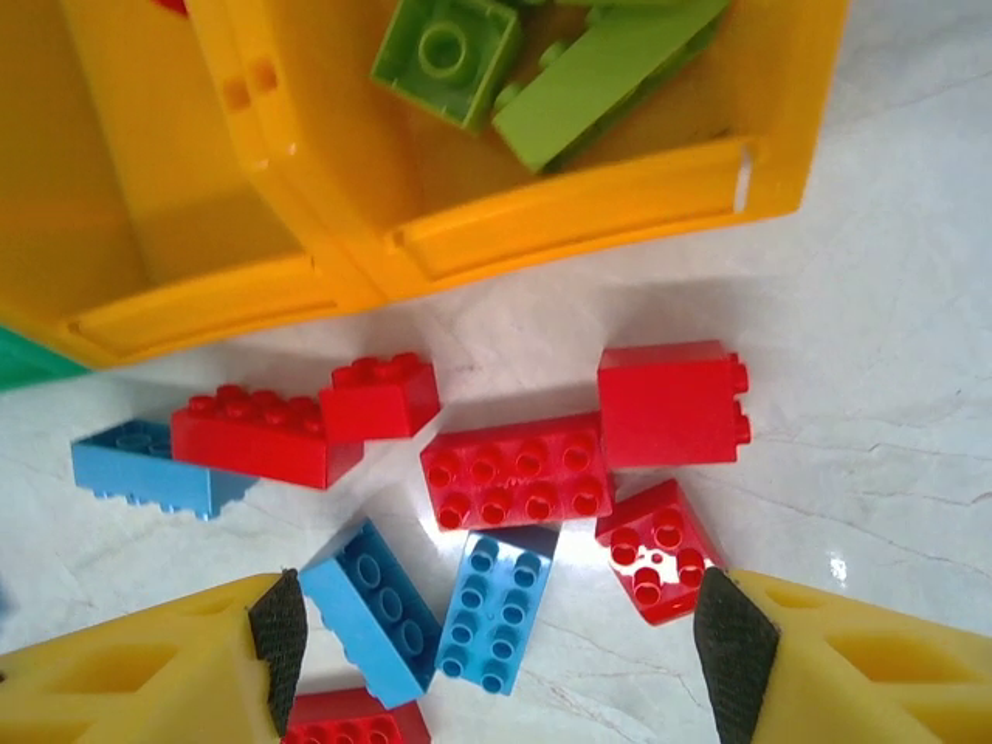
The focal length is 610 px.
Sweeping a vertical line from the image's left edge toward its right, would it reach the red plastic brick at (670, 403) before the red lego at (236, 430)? no
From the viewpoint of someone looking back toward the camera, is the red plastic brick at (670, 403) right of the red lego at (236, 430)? no
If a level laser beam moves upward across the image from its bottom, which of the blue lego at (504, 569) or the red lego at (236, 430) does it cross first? the blue lego
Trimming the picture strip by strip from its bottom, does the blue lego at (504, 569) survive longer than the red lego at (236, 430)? no
